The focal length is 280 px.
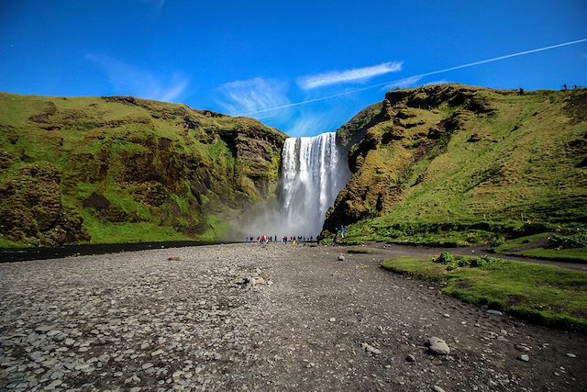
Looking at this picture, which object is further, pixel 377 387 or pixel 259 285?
pixel 259 285

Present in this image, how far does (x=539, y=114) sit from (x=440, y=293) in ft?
215

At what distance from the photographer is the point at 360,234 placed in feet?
167

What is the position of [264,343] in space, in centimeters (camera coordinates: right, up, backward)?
(-102, -523, -995)

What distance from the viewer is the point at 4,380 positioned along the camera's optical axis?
23.5 ft

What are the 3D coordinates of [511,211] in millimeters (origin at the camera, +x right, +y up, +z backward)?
(27691, -1982, -35688)

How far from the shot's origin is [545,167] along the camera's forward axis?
137ft

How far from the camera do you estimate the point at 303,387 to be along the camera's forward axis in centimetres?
735

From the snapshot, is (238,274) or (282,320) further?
(238,274)

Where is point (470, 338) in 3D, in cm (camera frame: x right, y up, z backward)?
(638, -511, -1009)

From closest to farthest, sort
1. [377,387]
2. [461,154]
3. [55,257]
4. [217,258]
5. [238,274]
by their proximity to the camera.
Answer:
1. [377,387]
2. [238,274]
3. [217,258]
4. [55,257]
5. [461,154]

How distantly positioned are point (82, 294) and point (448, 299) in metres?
20.0

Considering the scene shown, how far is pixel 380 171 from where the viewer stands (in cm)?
6519

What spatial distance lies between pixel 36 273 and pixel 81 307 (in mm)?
16301

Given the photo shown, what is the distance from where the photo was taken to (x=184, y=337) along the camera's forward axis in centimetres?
1009

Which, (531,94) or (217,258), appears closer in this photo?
(217,258)

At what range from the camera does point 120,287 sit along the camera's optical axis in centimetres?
1684

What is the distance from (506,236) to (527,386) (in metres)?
29.5

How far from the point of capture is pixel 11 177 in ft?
226

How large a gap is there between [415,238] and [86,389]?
39681 mm

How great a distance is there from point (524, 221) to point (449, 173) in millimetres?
27279

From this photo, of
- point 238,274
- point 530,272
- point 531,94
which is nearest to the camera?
point 530,272

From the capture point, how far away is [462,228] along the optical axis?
3662 cm
